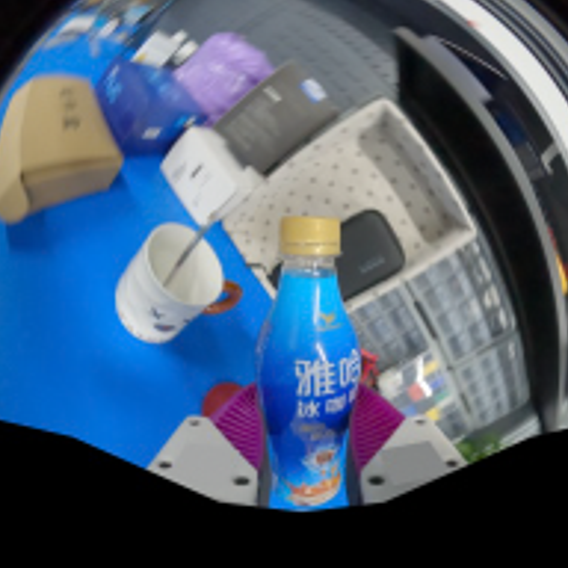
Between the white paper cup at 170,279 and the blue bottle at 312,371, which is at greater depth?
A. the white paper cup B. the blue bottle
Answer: A.
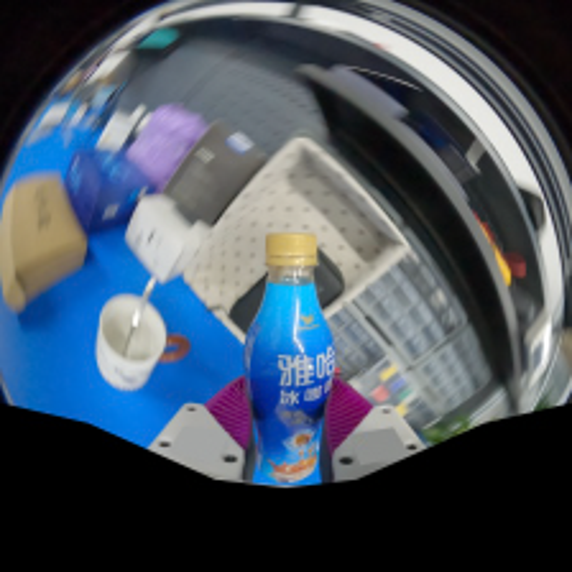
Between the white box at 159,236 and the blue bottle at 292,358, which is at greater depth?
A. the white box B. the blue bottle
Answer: A.
